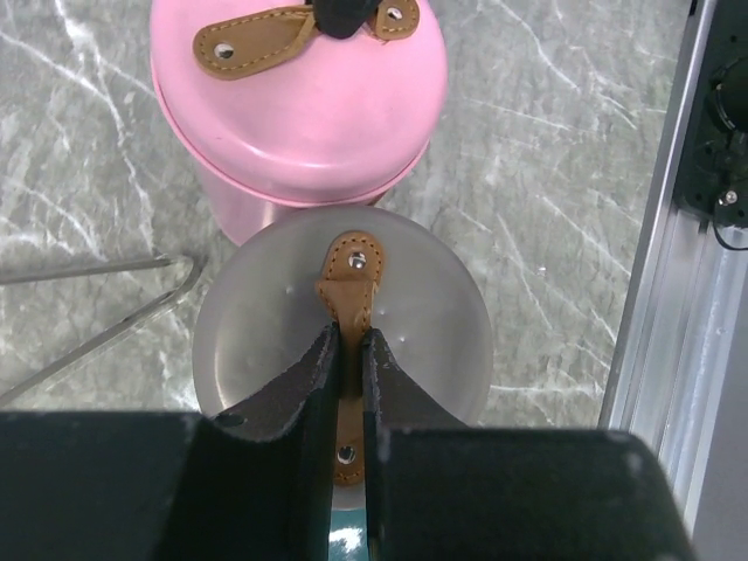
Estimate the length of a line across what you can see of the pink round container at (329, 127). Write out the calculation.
Actual span ~ 9.3 cm
Edges: (170, 122), (436, 122)
Span in pixels = 436 - 170 = 266 px
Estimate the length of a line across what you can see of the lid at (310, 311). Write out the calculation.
Actual span ~ 9.9 cm
Edges: (201, 308), (487, 316)
Span in pixels = sqrt((487 - 201)**2 + (316 - 308)**2) = 286 px
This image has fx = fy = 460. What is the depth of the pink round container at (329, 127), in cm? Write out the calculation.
Depth = focal length * actual span / span in pixels = 460 * 9.3 / 266 = 16.1 cm
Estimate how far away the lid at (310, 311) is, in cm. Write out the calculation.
Depth = focal length * actual span / span in pixels = 460 * 9.9 / 286 = 15.9 cm
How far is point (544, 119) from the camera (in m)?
0.352
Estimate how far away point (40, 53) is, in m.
0.297
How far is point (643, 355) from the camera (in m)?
0.349
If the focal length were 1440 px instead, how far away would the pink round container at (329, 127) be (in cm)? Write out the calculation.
Depth = focal length * actual span / span in pixels = 1440 * 9.3 / 266 = 50.3 cm
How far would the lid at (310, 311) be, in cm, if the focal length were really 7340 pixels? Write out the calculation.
Depth = focal length * actual span / span in pixels = 7340 * 9.9 / 286 = 254.1 cm
